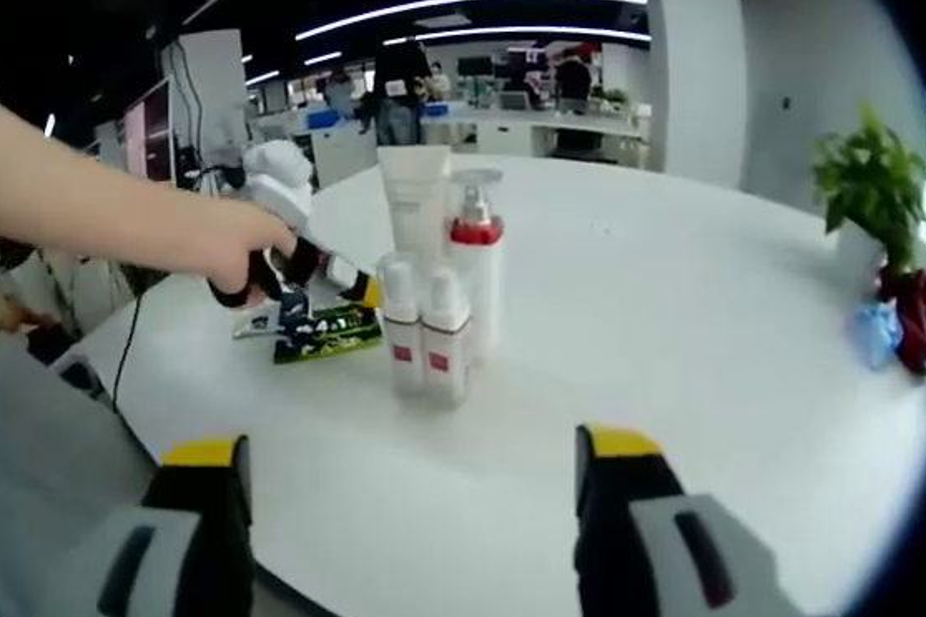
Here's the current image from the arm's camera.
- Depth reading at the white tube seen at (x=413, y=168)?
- 0.251 m.
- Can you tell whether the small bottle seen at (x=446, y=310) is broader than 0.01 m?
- Yes.
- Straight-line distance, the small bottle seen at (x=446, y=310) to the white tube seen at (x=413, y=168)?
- 0.108 m.
